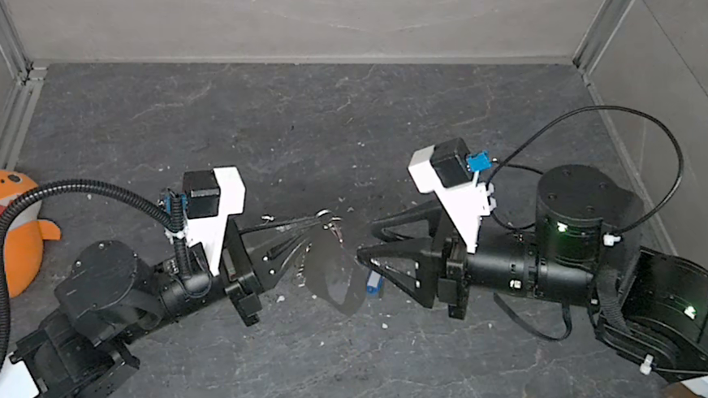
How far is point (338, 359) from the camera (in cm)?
85.4
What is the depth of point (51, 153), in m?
1.090
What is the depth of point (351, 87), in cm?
119.1
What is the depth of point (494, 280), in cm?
50.7
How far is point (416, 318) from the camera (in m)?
0.888
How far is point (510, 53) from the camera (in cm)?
124.9
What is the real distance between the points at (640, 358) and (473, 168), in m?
0.181
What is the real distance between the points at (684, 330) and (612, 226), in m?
0.092
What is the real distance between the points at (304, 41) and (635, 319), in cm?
84.8
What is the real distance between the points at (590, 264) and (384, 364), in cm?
47.1
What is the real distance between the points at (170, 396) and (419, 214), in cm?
48.4
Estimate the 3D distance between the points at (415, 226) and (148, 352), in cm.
46.6
